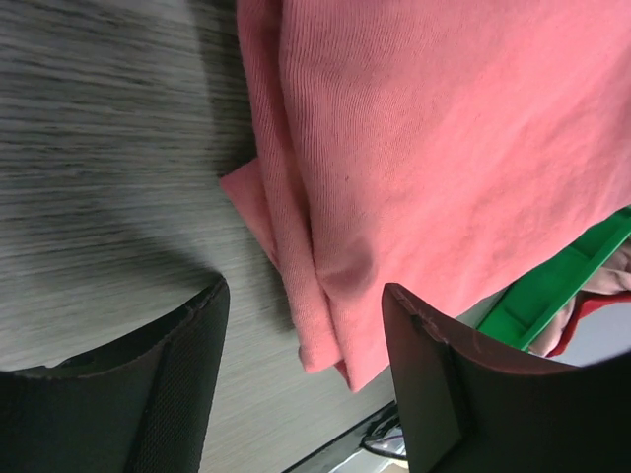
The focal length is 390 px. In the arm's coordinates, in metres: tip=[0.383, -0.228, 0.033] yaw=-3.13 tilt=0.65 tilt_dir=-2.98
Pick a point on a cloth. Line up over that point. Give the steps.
Cloth: at (444, 142)
Where the gripper would land: (307, 286)
Offset right in the picture ~ 0.053 m
Offset up in the picture ~ 0.048 m
Picture right, in the arm's axes = (cos(yaw), sin(yaw)) = (cos(-3.13), sin(-3.13)) = (-1.000, -0.012)
Picture up, in the arm's axes = (-sin(yaw), cos(yaw)) = (0.012, -1.000)
Move = offset right * picture right + offset up * picture up = 0.053 * (-1.000, -0.012) + 0.048 * (0.012, -1.000) = (-0.052, -0.049) m
New position = tip + move = (0.383, -0.228) + (-0.052, -0.049) = (0.331, -0.277) m
Length of the move = sqrt((-0.052)**2 + (-0.049)**2) = 0.071 m
Lined up before moving (within 0.02 m)? 0.071 >= 0.02, so no
